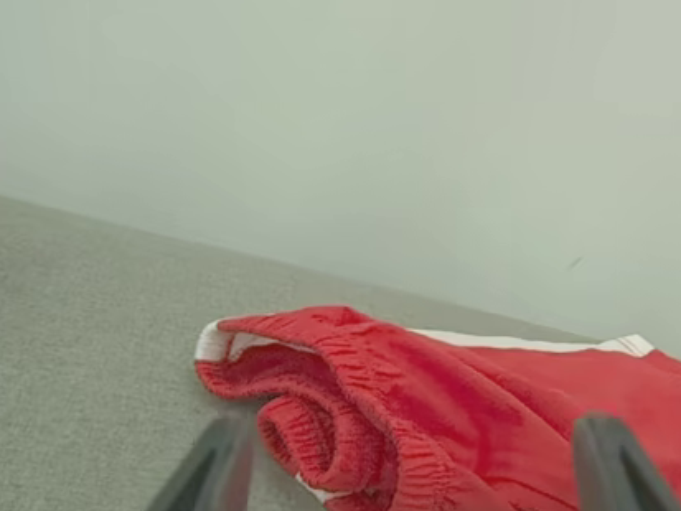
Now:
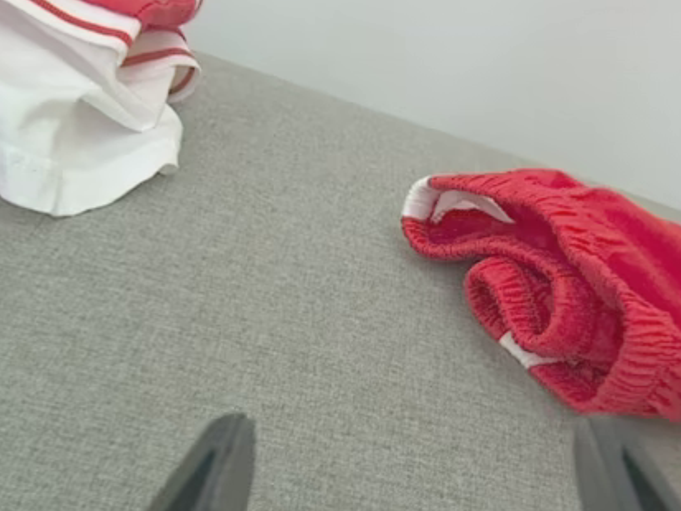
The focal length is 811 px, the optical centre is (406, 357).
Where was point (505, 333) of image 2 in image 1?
[297, 471]
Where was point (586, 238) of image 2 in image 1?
[364, 374]
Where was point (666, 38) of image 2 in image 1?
[472, 155]
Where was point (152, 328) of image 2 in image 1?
out of view
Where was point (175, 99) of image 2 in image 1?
out of view
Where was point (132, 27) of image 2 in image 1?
out of view
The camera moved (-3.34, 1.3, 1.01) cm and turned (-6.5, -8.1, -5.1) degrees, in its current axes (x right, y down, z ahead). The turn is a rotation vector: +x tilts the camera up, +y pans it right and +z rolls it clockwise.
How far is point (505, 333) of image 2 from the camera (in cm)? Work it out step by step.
In image 1: (297, 471)
Lens distortion: small
Without the rotation = (297, 471) rotated by (6.5, 8.1, 5.1) degrees = (407, 373)
Disparity in x = 407 - 505 = -98 px
Pixels from centre = 407 - 406 = 1 px
Depth = (focal length * move right - pixels from centre * move ahead) / disparity = (811 * (-3.34) - 1 * 1.01) / (-98) = (-2708.74 - 1.01) / (-98) = -2709.75 / (-98) = 27.7 cm
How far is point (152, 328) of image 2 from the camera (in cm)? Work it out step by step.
In image 1: out of view, so can't triangulate
Depth by eye ≈ 24.1 cm
